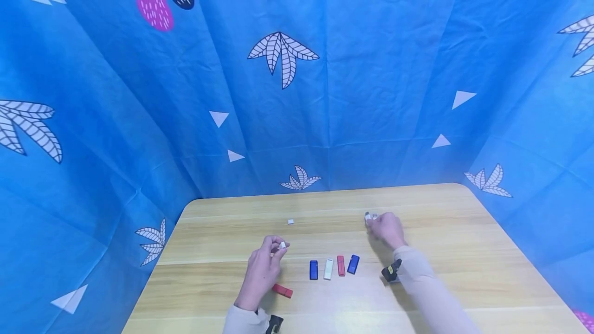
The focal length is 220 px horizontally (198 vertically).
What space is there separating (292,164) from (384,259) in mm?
406

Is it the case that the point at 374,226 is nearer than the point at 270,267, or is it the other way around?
the point at 270,267

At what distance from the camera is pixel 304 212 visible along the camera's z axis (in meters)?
0.75

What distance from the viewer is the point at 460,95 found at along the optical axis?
543 mm

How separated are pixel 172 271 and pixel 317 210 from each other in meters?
0.47

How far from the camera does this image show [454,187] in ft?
2.52

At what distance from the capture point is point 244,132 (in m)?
0.62

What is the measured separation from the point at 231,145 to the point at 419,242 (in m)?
0.62

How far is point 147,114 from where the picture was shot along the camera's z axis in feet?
1.92

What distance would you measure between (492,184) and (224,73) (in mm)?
856

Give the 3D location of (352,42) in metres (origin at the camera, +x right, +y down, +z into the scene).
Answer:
(0.108, -0.292, 0.461)

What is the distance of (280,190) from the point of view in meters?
0.80

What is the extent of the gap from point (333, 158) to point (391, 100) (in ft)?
0.80

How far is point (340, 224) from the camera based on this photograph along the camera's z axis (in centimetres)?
68.9

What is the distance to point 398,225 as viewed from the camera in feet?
1.86

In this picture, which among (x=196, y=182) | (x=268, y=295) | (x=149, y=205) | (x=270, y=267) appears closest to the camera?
(x=270, y=267)

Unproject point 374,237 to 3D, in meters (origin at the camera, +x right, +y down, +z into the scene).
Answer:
(0.209, 0.223, 0.625)

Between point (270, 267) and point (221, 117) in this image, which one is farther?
point (221, 117)

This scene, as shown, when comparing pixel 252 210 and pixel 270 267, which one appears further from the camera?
pixel 252 210

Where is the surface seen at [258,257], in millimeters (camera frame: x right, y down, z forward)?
(-87, 203, 444)

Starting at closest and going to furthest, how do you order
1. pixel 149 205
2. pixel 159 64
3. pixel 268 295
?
pixel 159 64
pixel 268 295
pixel 149 205

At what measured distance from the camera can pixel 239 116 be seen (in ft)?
1.92

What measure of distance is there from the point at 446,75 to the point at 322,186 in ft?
1.63
